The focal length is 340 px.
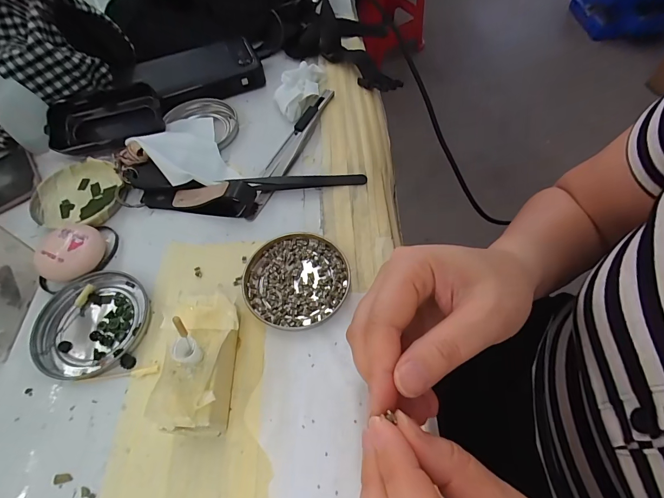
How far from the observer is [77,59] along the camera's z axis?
345 mm

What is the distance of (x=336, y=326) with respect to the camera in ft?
0.81

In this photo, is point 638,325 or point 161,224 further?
point 161,224

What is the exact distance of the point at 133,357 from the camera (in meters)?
0.24

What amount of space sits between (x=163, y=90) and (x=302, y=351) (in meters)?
0.32

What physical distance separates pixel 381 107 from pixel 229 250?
0.23 m

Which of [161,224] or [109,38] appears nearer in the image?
[161,224]

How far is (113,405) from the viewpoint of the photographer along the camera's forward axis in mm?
226

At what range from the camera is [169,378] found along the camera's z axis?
0.657 ft

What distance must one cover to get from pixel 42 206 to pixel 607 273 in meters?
0.45

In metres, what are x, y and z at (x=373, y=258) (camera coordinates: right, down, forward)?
(0.033, 0.008, 0.273)

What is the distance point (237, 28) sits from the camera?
458mm

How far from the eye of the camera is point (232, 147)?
1.125 ft

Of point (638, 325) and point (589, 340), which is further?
point (589, 340)

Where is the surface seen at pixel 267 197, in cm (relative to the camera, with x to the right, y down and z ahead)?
(-5.8, -4.6, 30.8)

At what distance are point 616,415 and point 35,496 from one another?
342mm

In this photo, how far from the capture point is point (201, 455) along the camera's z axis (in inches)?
8.13

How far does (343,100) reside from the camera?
37.3cm

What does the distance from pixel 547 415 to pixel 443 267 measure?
0.665 ft

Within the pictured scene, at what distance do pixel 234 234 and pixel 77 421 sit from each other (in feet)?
0.54

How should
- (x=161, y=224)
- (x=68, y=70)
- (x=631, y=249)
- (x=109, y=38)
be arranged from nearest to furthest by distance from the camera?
(x=631, y=249)
(x=161, y=224)
(x=68, y=70)
(x=109, y=38)

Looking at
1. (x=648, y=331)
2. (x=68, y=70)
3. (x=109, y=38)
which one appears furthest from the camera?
(x=109, y=38)

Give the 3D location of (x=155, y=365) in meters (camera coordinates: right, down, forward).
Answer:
(-0.122, 0.080, 0.237)
